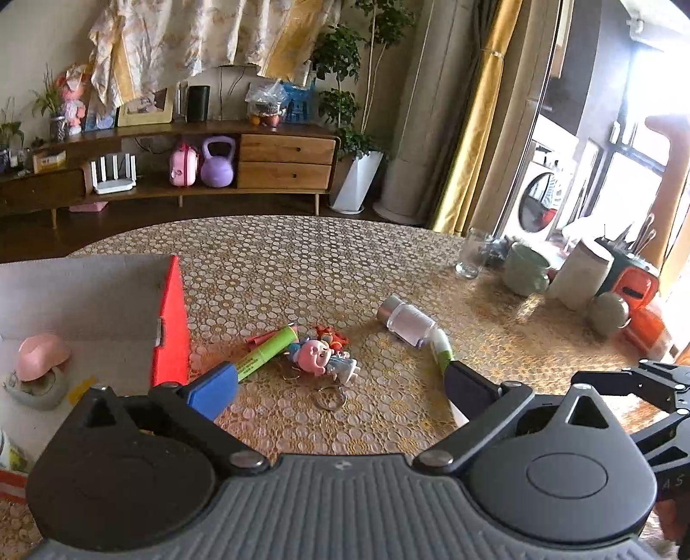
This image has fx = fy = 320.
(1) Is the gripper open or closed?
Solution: The gripper is open, with its two fingers spread apart.
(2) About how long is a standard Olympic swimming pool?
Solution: 50 metres
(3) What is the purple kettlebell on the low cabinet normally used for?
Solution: Exercise and strength training
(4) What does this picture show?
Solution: A gripper is held over a table with a patterned cover, where a keychain, a green tube and a red-sided box sit, with a low wooden cabinet and plants in the room behind.
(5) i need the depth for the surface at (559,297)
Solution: 56.2 cm
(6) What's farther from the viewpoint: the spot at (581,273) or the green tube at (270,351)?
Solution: the spot at (581,273)
